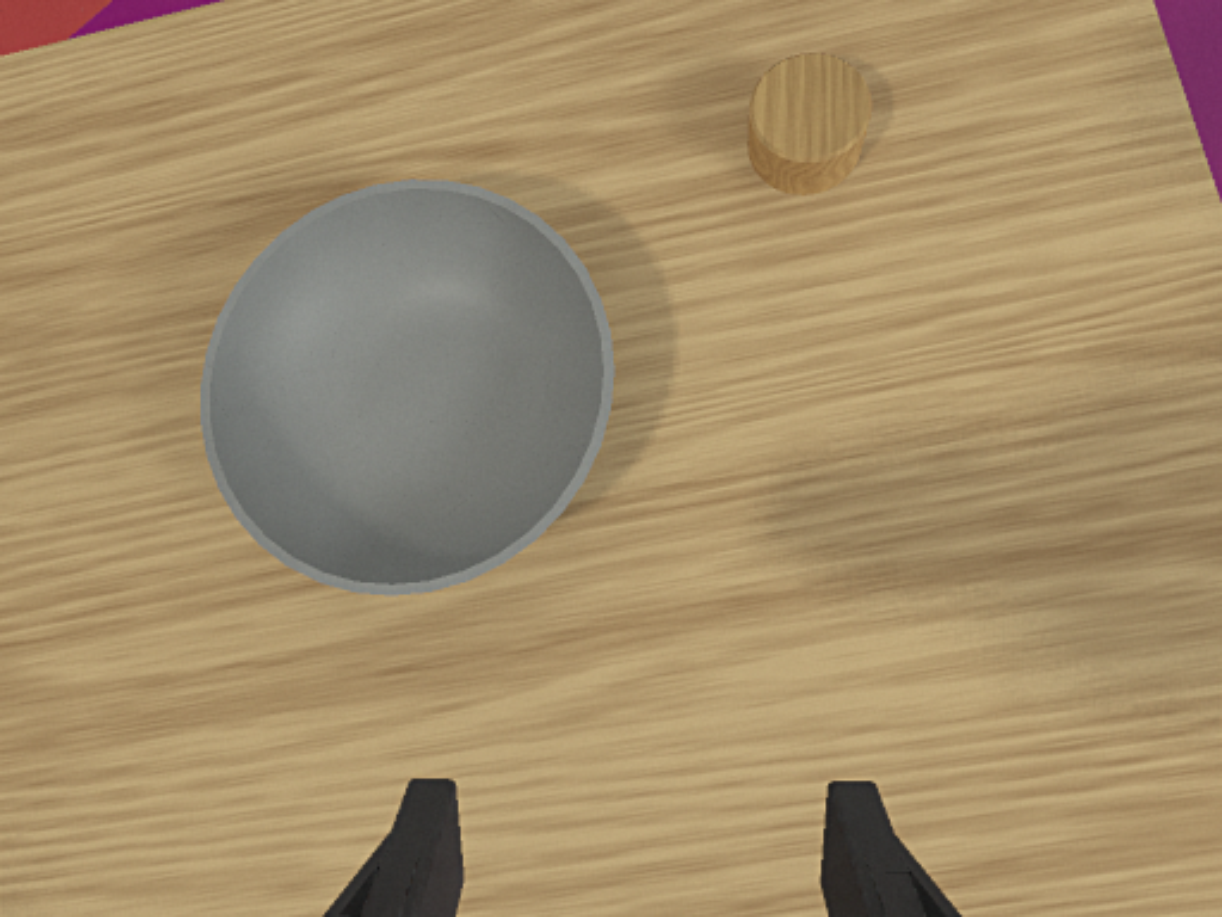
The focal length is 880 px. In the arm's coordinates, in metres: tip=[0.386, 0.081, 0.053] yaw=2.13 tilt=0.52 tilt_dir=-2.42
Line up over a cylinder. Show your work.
Cylinder: at (807, 122)
Spot straight below the gripper: (680, 734)
Error right in the picture ≈ 0.043 m
Error up in the picture ≈ 0.178 m
Picture right, in the arm's axes = (cos(yaw), sin(yaw)) = (cos(2.13), sin(2.13)) = (-0.531, 0.848)
Picture up, in the arm's axes = (-sin(yaw), cos(yaw)) = (-0.848, -0.531)
Move = error right × picture right + error up × picture up = 0.043 × (-0.531, 0.848) + 0.178 × (-0.848, -0.531) = (-0.174, -0.058) m
Target = tip + move = (0.386, 0.081) + (-0.174, -0.058) = (0.212, 0.023) m
Distance to move = √((-0.174)² + (-0.058)²) = 0.183 m
Lined up before moving (within 0.02 m)? 0.183 ≥ 0.02, so no
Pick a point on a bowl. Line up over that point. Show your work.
Bowl: at (406, 388)
Spot straight below the gripper: (680, 734)
Error right in the picture ≈ -0.085 m
Error up in the picture ≈ 0.107 m
Picture right, in the arm's axes = (cos(yaw), sin(yaw)) = (cos(2.13), sin(2.13)) = (-0.531, 0.848)
Picture up, in the arm's axes = (-sin(yaw), cos(yaw)) = (-0.848, -0.531)
Move = error right × picture right + error up × picture up = -0.085 × (-0.531, 0.848) + 0.107 × (-0.848, -0.531) = (-0.046, -0.129) m
Target = tip + move = (0.386, 0.081) + (-0.046, -0.129) = (0.340, -0.048) m
Distance to move = √((-0.046)² + (-0.129)²) = 0.137 m
Lined up before moving (within 0.02 m)? 0.137 ≥ 0.02, so no
